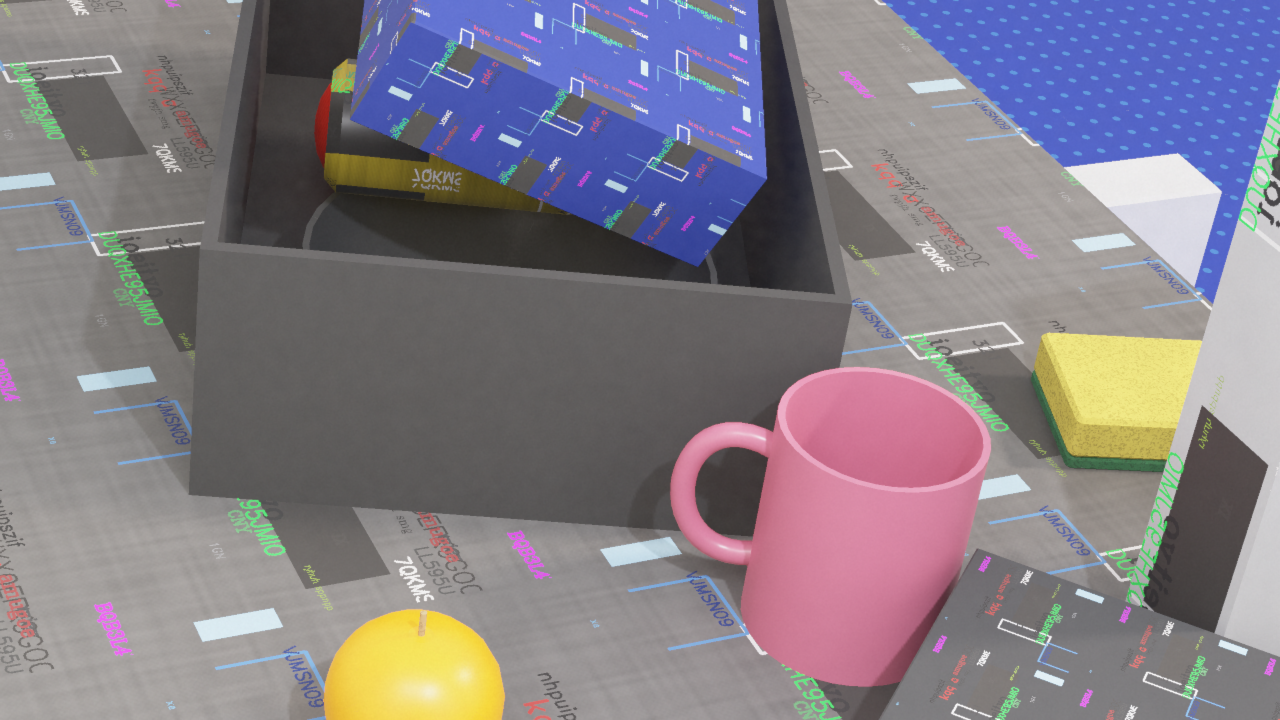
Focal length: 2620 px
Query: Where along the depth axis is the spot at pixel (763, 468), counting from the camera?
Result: Somewhere near 109.7 cm.
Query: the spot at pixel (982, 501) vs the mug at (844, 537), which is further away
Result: The spot at pixel (982, 501), by depth.
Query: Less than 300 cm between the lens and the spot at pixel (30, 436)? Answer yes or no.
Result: Yes.
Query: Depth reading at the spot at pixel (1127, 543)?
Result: About 114.9 cm.
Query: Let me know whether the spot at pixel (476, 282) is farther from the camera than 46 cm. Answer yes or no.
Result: Yes.
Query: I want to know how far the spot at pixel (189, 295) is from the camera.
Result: 121.6 cm.
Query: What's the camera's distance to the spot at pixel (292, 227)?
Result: About 127.2 cm from the camera.
